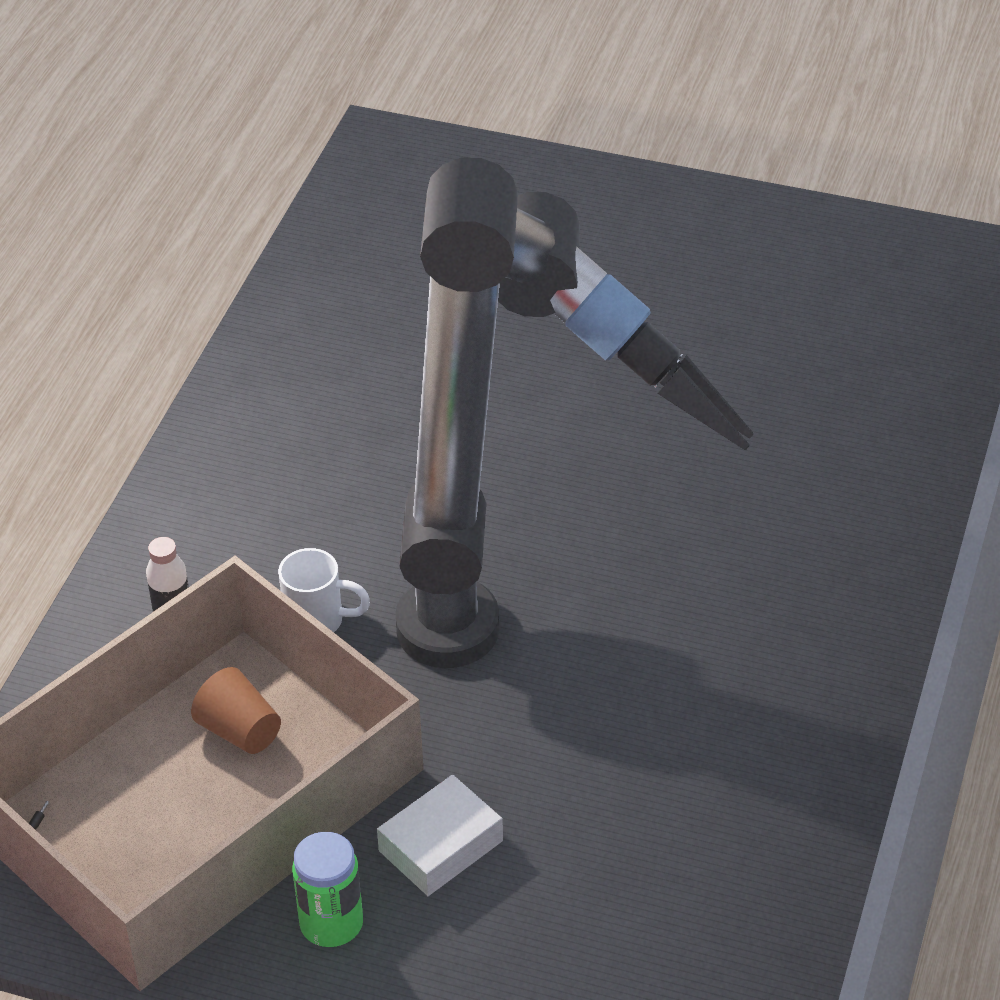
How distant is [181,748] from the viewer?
2.792 m

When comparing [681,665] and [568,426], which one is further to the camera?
[568,426]

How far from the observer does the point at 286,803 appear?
259.5 cm

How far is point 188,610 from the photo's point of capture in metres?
2.809

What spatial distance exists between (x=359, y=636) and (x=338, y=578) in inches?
3.02

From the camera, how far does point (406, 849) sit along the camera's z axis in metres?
2.643

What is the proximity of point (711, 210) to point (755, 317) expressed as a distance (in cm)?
22.3

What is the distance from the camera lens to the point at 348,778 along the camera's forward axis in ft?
8.728

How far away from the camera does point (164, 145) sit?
4559 millimetres

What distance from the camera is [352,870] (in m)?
2.545

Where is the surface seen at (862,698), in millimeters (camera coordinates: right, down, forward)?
(406, 222, 2828)

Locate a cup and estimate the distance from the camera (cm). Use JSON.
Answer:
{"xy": [236, 711], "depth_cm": 274.3}

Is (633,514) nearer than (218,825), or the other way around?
(218,825)

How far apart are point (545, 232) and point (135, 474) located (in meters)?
0.746

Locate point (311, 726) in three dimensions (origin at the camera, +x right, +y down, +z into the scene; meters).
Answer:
(-0.210, 0.252, 2.810)

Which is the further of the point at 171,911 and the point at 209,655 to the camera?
the point at 209,655

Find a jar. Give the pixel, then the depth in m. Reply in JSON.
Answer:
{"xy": [327, 889], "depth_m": 2.535}

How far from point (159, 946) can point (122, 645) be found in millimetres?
359

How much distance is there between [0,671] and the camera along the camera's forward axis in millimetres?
3696
